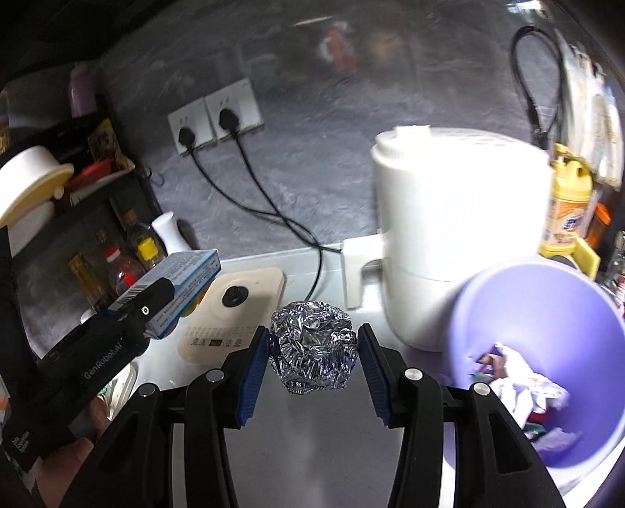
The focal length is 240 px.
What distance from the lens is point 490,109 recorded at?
259 millimetres

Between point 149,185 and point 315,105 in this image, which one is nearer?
point 315,105

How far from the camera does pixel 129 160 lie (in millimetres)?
351

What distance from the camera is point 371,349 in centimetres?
9.2

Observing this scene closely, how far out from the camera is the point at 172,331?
1.459 feet

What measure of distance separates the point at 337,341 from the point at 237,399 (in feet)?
0.177

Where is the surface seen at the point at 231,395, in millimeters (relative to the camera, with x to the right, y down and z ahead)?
(-26, 41, 67)

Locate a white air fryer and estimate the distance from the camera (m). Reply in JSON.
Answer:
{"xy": [457, 242], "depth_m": 0.181}

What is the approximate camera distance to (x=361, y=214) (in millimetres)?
426

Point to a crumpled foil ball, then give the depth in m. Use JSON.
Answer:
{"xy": [315, 346], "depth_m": 0.104}

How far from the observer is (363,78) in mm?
278

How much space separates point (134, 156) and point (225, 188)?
0.788 ft

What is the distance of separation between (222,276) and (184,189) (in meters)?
0.211

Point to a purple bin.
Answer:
(563, 313)

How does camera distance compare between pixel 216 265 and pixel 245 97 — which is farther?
pixel 245 97

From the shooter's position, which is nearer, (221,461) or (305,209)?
(221,461)

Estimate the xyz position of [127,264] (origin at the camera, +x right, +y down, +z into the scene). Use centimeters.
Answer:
(-35.3, -0.8, 35.9)

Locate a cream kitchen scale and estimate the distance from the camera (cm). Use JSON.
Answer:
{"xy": [234, 313], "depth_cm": 40.9}

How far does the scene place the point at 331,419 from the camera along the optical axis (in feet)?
0.825

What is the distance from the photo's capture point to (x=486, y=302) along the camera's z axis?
0.544 ft

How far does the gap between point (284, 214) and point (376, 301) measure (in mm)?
230
